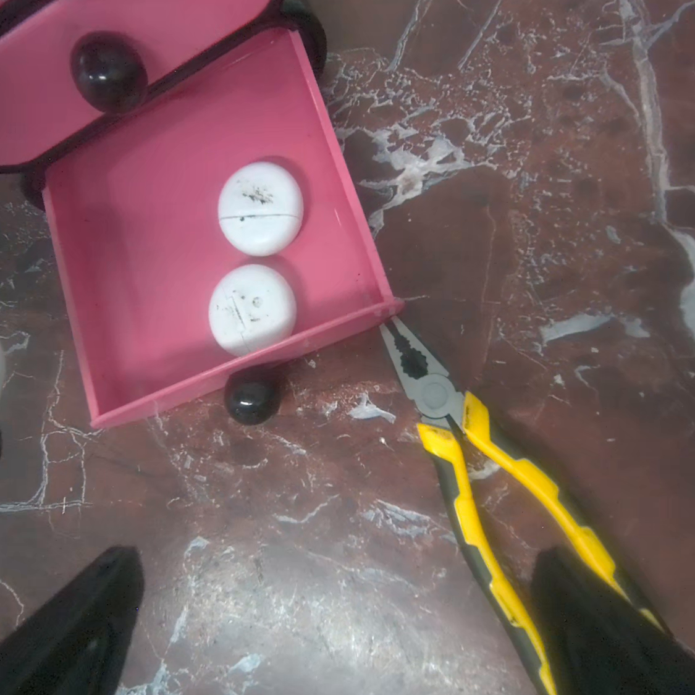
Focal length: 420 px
the pliers approach depth from the gripper tips - 106 mm
tool tip to the black knob seen at (106,63) - 201 mm
the pliers side relative to gripper (left/right) - right
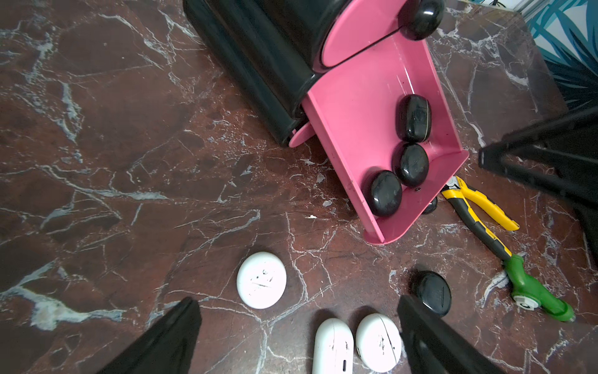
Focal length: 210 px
the pliers seen at (457,192) approach depth from the gripper tips - 202 mm
the pliers seen at (457,192) side relative to gripper (left/right) - right
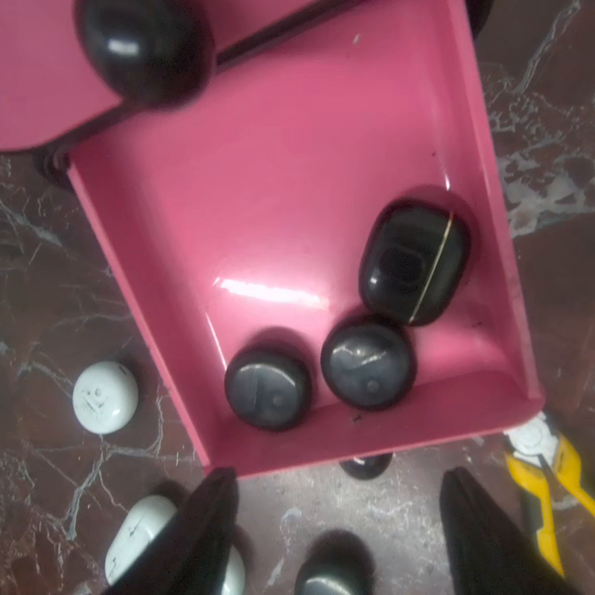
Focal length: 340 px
the small black round knob seen at (147,40) approach depth from the gripper tips - 26 mm
the small black round knob seen at (147,40) side relative to gripper (left/right) - left
